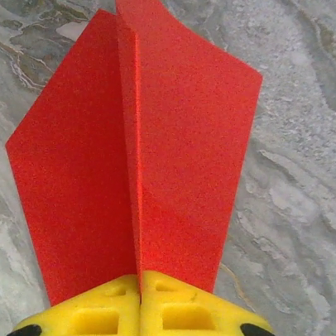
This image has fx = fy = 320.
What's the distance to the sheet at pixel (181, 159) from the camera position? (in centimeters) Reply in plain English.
The sheet at pixel (181, 159) has a depth from the camera of 14.5 cm.
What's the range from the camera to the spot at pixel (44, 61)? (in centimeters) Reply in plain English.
From the viewpoint of this photo, the spot at pixel (44, 61) is 15.1 cm away.
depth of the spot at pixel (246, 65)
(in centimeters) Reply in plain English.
The camera sees the spot at pixel (246, 65) at a depth of 18.3 cm.
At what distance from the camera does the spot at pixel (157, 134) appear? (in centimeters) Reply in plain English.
The distance from the camera to the spot at pixel (157, 134) comes out to 14.6 cm.
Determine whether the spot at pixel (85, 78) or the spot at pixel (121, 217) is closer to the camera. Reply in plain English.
Of the spot at pixel (85, 78) and the spot at pixel (121, 217), the one in front from the camera's view is the spot at pixel (121, 217).
